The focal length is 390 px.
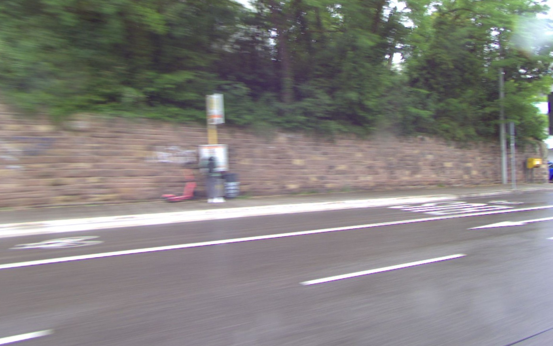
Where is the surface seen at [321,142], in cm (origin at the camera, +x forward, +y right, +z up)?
(1609, 184, 122)

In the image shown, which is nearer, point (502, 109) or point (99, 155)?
point (99, 155)

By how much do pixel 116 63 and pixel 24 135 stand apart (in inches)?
129

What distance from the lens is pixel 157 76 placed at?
1295cm

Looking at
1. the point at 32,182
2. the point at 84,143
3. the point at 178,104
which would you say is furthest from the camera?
the point at 178,104

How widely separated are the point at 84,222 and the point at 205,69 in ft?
26.8

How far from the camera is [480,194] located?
17109mm

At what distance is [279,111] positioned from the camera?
16.1 metres

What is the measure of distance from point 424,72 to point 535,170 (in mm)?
12278

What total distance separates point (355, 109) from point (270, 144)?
4.14 metres

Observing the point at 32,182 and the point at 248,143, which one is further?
the point at 248,143

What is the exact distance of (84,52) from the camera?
11.5 metres

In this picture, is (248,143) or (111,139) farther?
(248,143)

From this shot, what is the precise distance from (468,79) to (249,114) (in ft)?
39.0

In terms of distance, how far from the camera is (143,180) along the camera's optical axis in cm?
1233

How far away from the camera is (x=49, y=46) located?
35.9 ft

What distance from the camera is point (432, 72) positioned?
60.6 ft

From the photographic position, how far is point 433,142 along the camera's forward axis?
65.5ft

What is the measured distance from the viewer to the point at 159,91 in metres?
12.6

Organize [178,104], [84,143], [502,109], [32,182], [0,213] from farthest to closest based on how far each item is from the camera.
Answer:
1. [502,109]
2. [178,104]
3. [84,143]
4. [32,182]
5. [0,213]

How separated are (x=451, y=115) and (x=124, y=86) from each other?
53.3 ft

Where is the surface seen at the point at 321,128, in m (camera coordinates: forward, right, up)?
(16.03, 1.83, 1.77)

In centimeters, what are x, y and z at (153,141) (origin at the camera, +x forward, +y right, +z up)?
(1247, -400, 100)
